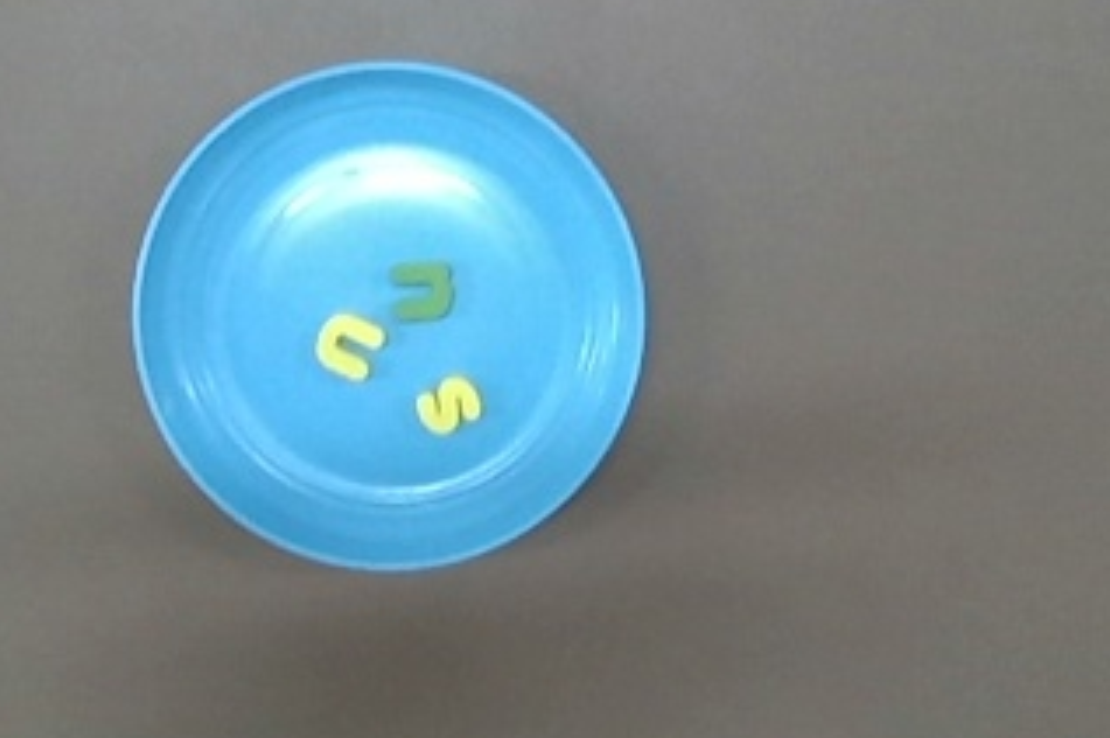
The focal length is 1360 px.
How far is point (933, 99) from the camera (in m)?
0.544
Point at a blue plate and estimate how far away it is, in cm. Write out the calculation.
Location: (407, 201)
Edges: (134, 316), (642, 316)
Span in pixels = 642 - 134 = 508 px
Real span ~ 19.6 cm
Depth = focal length * real span / span in pixels = 1360 * 19.6 / 508 = 52.5 cm
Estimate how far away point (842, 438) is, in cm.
55.5
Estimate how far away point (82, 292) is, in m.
0.545
